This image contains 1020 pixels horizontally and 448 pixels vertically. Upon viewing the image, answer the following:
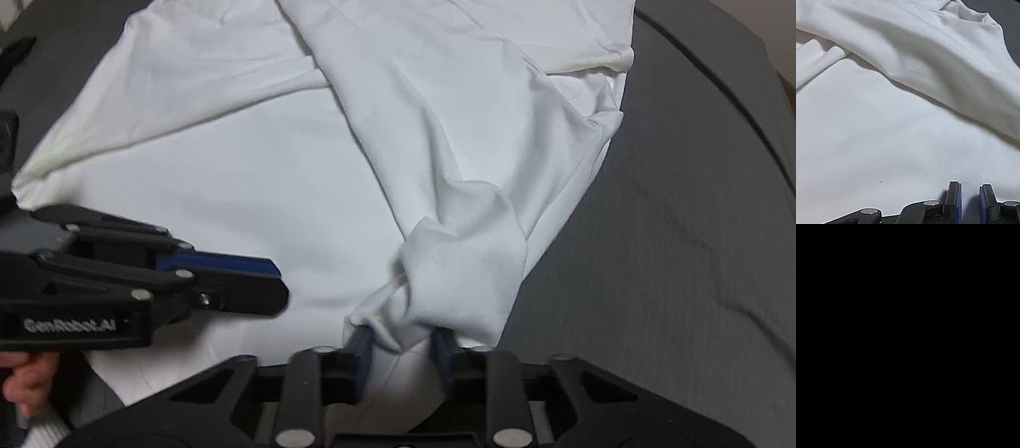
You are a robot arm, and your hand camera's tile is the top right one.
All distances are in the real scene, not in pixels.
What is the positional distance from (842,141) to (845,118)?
0.016 metres

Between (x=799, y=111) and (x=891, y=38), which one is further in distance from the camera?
(x=891, y=38)

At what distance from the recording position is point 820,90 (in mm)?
173

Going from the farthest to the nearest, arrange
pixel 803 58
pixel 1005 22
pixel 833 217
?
pixel 1005 22 > pixel 803 58 > pixel 833 217

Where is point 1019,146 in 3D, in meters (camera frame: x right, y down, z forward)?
(0.078, 0.024, 0.187)

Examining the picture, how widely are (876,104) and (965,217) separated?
0.286 ft

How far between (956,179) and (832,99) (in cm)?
8.9

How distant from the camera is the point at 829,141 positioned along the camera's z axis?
0.152 m

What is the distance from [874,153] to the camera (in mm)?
156

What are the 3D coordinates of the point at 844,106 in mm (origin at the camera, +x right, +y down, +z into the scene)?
(-39, -3, 171)

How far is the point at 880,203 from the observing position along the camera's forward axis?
136 millimetres

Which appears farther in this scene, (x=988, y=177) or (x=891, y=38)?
(x=891, y=38)

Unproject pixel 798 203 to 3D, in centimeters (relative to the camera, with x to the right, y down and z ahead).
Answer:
(-5.4, 4.2, 12.3)

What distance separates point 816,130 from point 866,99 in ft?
0.136

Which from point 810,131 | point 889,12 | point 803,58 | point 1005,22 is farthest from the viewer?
point 1005,22

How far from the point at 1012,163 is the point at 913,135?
6.9 cm

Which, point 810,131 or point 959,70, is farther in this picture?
point 959,70

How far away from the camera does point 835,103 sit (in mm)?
171

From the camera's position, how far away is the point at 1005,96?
0.592 feet

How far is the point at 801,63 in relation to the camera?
17.7cm

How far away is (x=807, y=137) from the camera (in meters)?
0.149

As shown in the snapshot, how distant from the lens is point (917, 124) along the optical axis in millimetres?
180

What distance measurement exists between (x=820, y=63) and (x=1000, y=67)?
148 mm
